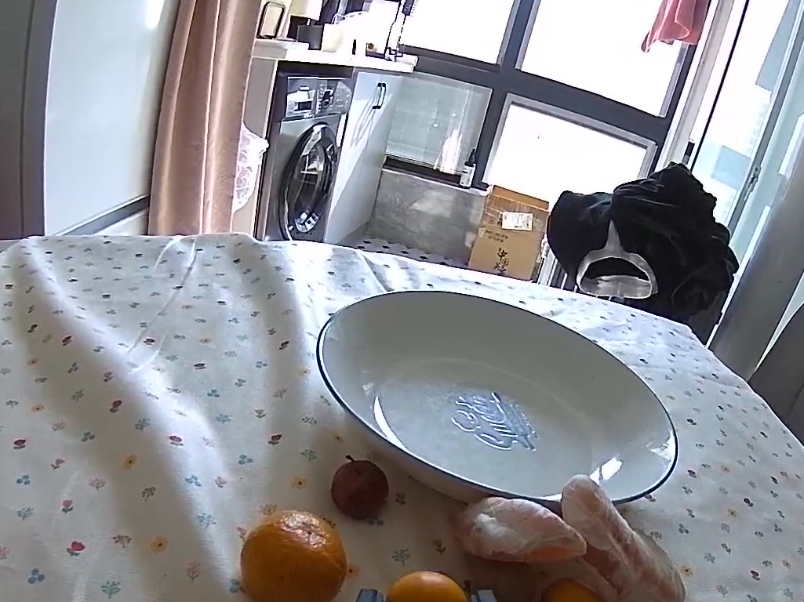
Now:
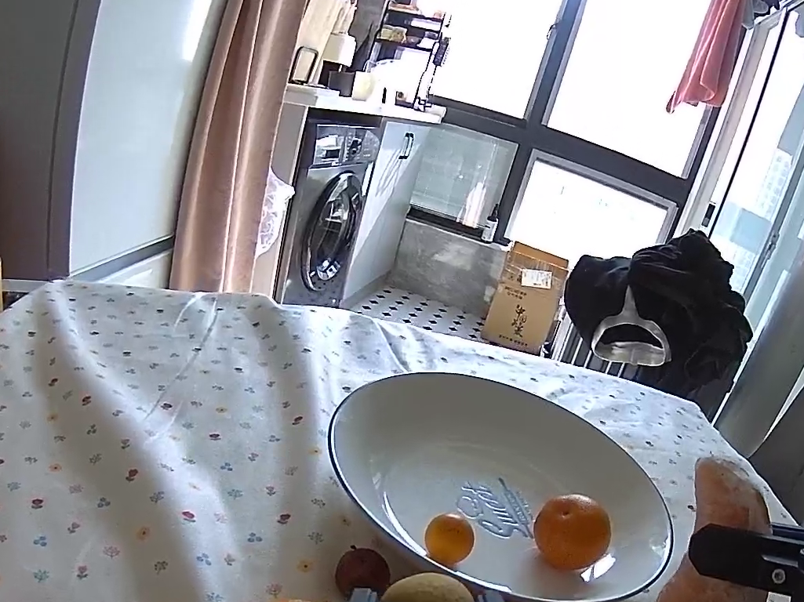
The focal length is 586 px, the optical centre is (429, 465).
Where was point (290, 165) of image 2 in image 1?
[263, 119]
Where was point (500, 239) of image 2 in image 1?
[478, 184]
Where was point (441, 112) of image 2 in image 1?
[412, 61]
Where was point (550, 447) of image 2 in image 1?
[544, 361]
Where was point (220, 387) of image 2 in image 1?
[203, 320]
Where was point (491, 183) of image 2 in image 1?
[467, 129]
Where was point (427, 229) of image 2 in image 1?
[405, 177]
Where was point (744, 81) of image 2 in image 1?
[720, 19]
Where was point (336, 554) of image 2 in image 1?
[331, 469]
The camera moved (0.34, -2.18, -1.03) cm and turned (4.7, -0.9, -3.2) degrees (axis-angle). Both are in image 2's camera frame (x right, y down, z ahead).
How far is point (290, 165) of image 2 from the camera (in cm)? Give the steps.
In image 1: (263, 119)
Lens distortion: too large to triangulate
Estimated depth ≈ 142.3 cm
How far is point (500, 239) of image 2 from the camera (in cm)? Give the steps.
In image 1: (478, 184)
Lens distortion: too large to triangulate
Estimated depth ≈ 273.5 cm
